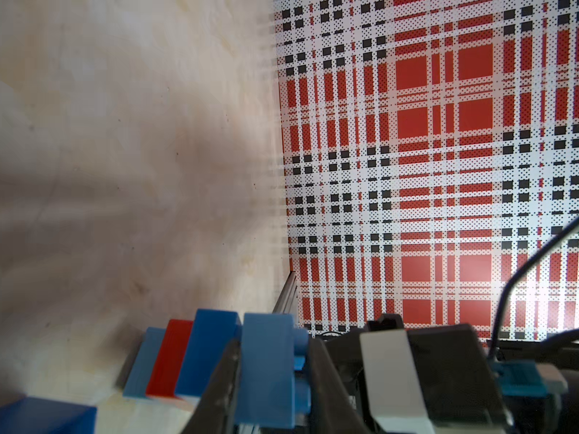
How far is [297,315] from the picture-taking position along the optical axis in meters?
0.720

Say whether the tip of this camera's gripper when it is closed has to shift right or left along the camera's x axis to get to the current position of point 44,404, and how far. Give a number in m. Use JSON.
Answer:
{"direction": "left", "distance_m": 0.078}

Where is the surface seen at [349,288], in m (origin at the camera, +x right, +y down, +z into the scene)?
(0.172, 0.195, 0.725)

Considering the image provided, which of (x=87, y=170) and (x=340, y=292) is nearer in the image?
(x=87, y=170)

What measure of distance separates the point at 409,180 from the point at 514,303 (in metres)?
0.393

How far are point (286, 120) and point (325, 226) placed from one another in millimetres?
307

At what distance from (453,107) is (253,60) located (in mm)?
519

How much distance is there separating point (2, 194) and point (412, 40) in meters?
0.793

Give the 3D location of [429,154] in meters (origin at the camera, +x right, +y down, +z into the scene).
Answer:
(0.354, -0.149, 0.652)

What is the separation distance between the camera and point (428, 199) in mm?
665

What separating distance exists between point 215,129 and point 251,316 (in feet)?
0.665

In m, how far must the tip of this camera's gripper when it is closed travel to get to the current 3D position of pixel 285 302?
0.488

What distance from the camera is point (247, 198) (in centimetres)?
33.7

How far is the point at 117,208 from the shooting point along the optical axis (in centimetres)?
12.4

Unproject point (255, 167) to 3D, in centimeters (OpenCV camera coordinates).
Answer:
(-5.5, -7.4, 38.3)

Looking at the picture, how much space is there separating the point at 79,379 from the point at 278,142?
532 millimetres

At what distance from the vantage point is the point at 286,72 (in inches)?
26.67

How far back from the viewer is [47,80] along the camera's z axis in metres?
0.092

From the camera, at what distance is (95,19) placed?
11.4 cm

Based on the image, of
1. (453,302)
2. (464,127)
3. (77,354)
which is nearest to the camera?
(77,354)

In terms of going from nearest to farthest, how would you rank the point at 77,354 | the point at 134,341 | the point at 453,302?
the point at 77,354, the point at 134,341, the point at 453,302

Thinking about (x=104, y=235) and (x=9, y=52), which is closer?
(x=9, y=52)

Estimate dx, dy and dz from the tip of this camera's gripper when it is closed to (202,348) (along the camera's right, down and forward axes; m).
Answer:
(-0.032, 0.006, 0.013)

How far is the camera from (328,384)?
0.072 meters

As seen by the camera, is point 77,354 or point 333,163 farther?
point 333,163

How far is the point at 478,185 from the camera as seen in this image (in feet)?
2.118

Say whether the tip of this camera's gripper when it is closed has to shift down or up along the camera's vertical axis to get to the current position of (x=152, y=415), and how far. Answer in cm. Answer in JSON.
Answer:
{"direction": "down", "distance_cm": 6.4}
